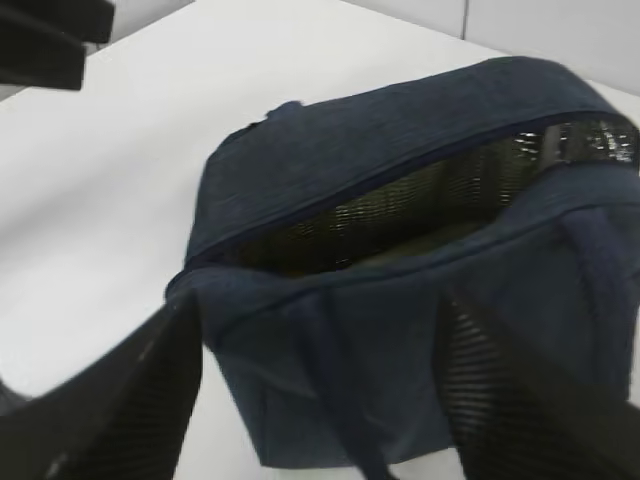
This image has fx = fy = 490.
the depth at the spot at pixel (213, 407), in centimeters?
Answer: That's 35.6 cm.
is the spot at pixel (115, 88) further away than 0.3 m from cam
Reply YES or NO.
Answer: YES
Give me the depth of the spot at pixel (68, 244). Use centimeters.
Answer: Roughly 47.7 cm.
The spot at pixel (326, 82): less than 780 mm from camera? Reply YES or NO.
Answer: YES
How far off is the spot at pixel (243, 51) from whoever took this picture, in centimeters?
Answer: Close to 67.7 cm.
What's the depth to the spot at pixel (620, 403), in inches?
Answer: The camera is 2.9 in from the spot at pixel (620, 403).
